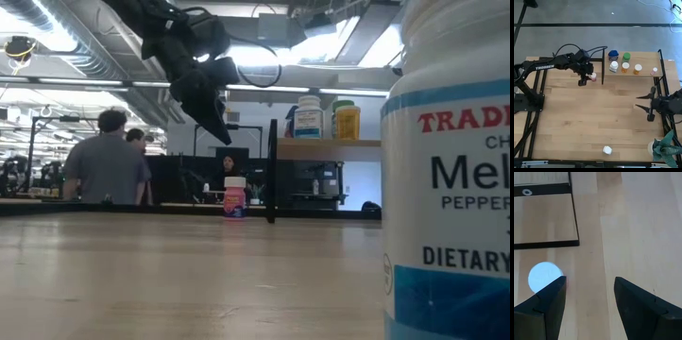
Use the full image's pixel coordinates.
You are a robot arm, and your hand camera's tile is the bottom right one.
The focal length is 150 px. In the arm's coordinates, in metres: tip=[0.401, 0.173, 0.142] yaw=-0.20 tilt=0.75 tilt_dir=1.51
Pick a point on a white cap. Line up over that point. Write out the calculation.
White cap: at (544, 275)
Going straight down, the gripper lands at: (595, 302)
Error right in the image ≈ -0.053 m
Error up in the image ≈ 0.020 m
Image right, in the arm's axes = (cos(yaw), sin(yaw)) = (cos(-0.20), sin(-0.20)) = (0.980, -0.199)
Image up, in the arm's axes = (-sin(yaw), cos(yaw)) = (0.199, 0.980)
Move = error right × image right + error up × image up = -0.053 × (0.980, -0.199) + 0.020 × (0.199, 0.980) = (-0.048, 0.030) m
Target = tip + move = (0.401, 0.173) + (-0.048, 0.030) = (0.353, 0.203) m
Distance to move = √((-0.048)² + 0.030²) = 0.057 m
Lined up already (within 0.02 m)? 0.057 ≥ 0.02, so no
